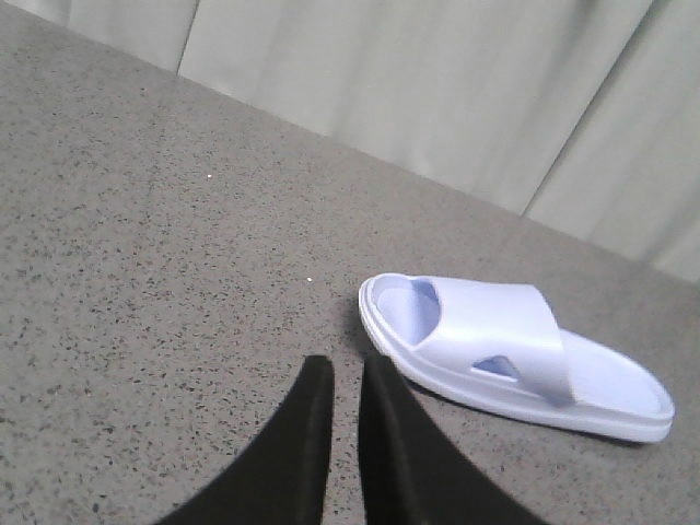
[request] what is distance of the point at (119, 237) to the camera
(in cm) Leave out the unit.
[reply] 34.1
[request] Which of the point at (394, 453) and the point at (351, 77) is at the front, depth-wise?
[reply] point at (394, 453)
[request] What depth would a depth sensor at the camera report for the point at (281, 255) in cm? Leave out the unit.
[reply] 39.7
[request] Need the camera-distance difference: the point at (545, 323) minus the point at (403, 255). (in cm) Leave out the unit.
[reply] -12.4
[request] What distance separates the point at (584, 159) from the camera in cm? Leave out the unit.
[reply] 63.4
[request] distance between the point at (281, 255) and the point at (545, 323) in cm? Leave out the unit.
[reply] 18.7
